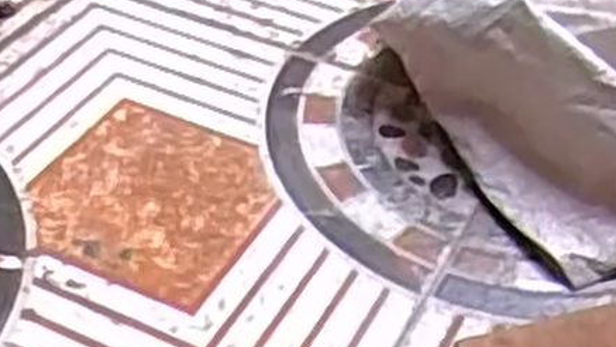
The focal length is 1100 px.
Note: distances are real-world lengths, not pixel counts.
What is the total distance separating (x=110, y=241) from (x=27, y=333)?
84 mm

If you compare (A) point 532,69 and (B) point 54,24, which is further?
(B) point 54,24

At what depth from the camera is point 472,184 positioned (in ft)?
2.524

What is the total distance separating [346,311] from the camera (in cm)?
67.9

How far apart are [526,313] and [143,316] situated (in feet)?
0.767

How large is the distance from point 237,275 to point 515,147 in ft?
0.702

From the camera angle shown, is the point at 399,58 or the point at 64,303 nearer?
the point at 64,303

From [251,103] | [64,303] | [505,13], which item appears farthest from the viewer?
[251,103]

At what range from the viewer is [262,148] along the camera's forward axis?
31.16 inches

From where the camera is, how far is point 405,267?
2.314 feet

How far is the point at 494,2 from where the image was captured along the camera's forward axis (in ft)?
2.473

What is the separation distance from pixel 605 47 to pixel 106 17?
40.2 cm

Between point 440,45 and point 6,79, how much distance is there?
32.5 centimetres

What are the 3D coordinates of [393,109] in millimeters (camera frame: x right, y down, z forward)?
(65, -48, 831)

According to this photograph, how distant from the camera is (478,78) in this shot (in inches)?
30.12

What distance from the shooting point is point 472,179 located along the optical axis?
768 mm

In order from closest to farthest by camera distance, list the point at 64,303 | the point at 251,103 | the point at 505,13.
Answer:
the point at 64,303 < the point at 505,13 < the point at 251,103

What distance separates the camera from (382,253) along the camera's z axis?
0.715m

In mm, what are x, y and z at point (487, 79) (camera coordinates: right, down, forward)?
(124, -65, 759)

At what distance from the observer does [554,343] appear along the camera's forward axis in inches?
25.11

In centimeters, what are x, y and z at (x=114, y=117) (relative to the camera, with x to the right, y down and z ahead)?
(-13.9, -4.0, 80.5)

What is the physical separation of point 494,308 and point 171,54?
342 millimetres
